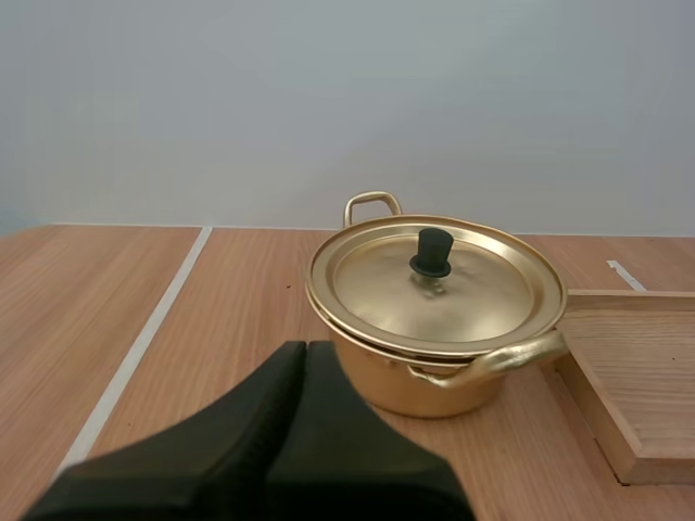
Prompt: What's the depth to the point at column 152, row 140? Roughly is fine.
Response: 439mm.

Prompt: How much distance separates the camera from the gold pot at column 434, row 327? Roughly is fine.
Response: 242mm.

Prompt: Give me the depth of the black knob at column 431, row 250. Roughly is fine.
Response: 272mm.

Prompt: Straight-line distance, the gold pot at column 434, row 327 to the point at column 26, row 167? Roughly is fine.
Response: 474mm.

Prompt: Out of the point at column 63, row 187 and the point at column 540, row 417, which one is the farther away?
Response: The point at column 63, row 187.

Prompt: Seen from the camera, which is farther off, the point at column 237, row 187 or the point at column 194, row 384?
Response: The point at column 237, row 187.

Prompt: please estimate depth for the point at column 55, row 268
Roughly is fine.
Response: 410mm.

